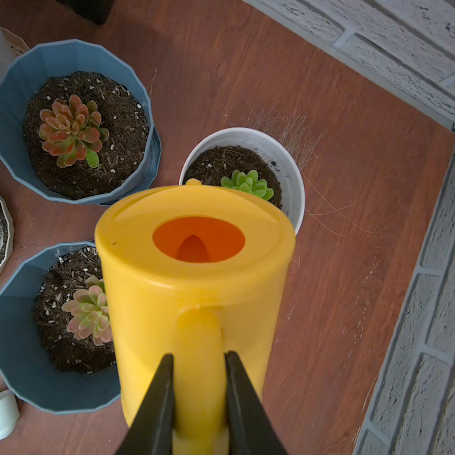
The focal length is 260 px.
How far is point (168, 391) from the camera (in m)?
0.069
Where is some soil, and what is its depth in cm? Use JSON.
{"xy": [78, 181], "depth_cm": 26.1}
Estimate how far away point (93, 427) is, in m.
0.340
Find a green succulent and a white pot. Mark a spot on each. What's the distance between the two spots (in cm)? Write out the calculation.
Green succulent: at (242, 182), depth: about 26.8 cm
White pot: at (248, 138), depth: about 26.8 cm
Offset in the image plane: about 4.4 cm
Depth offset = 26.8 - 26.8 = 0.0 cm
Straight-line distance = sqrt(offset in the image plane^2 + depth offset^2) = sqrt(4.4^2 + 0.0^2) = 4.4 cm
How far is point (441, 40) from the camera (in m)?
0.358
